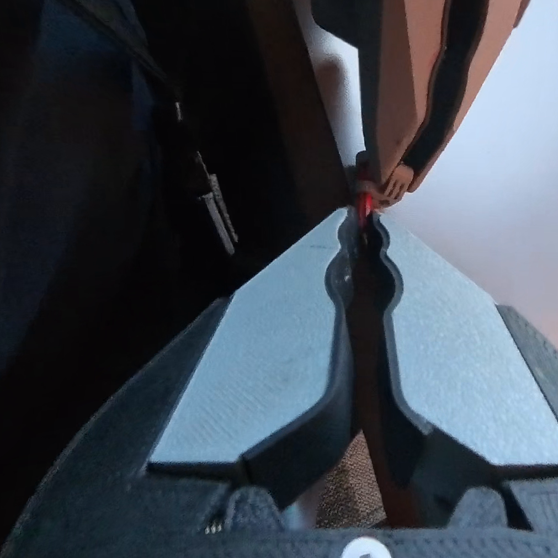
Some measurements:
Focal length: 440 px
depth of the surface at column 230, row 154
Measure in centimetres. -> 19.0 cm
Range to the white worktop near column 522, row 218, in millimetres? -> 192 mm
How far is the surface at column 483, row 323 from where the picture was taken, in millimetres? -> 85 mm
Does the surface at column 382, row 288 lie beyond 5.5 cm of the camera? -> yes
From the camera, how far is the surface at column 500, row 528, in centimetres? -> 5.1 cm
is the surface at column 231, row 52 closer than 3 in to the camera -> no
